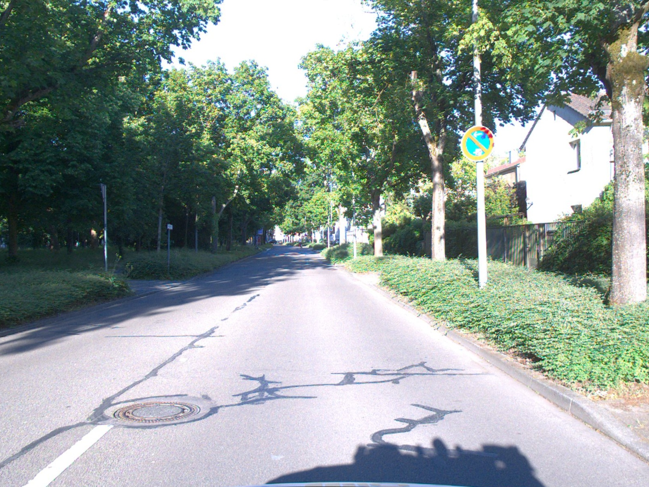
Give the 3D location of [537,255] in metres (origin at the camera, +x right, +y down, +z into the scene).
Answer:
(7.18, 0.38, 22.12)

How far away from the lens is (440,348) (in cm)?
926

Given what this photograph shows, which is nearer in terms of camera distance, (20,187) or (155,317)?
(155,317)

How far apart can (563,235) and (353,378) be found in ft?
47.7

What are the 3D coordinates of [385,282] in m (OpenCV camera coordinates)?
(1.90, 1.16, 20.42)

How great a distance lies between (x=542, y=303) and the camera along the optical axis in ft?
27.6

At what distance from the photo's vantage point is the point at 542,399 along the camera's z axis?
6459mm

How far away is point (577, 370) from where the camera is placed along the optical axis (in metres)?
6.65

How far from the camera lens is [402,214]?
2225 inches

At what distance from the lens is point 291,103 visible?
52552mm

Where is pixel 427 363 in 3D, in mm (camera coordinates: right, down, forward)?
(1306, 1441, 8288)

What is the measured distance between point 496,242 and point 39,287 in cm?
1805

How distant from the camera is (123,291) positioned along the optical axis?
1892 cm

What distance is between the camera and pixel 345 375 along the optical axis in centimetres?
761

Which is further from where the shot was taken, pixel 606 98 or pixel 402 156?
pixel 402 156

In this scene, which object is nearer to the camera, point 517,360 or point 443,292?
point 517,360

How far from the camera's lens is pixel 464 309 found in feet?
36.2

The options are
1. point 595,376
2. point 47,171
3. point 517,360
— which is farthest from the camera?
point 47,171

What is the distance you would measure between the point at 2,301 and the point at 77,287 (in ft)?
11.3

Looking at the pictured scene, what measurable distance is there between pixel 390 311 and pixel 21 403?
8686mm

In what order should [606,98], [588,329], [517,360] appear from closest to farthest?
[588,329] < [517,360] < [606,98]

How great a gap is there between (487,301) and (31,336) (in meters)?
7.99

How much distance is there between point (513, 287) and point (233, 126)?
138 ft
